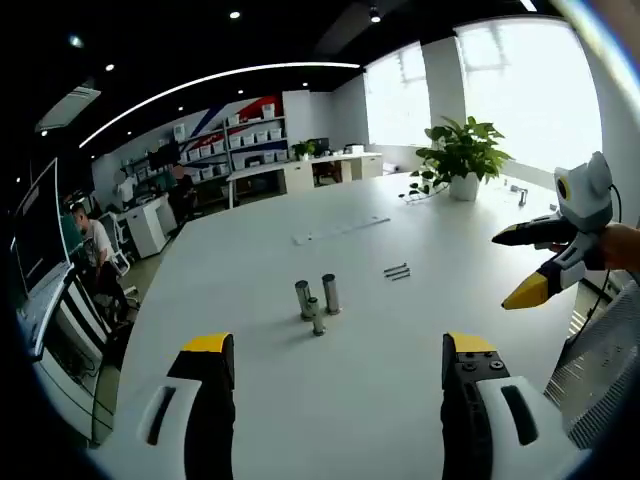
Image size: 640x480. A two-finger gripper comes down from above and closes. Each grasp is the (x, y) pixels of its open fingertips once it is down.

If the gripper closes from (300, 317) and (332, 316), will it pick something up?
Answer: Yes

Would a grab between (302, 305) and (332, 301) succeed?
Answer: No

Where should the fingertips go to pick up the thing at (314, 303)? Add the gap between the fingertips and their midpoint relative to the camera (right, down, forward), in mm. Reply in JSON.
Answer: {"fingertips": [[295, 314], [337, 318]], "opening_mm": 59, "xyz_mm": [-24, 98, 274]}

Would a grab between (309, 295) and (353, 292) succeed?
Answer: No

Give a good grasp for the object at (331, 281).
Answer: [[317, 296], [343, 292]]

